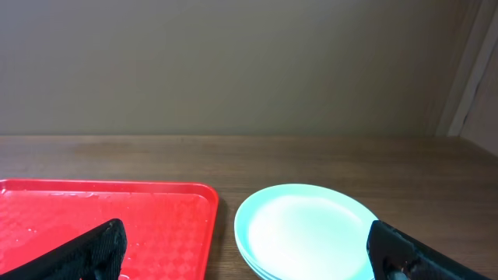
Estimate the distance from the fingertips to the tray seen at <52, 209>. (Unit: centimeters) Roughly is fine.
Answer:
41 centimeters.
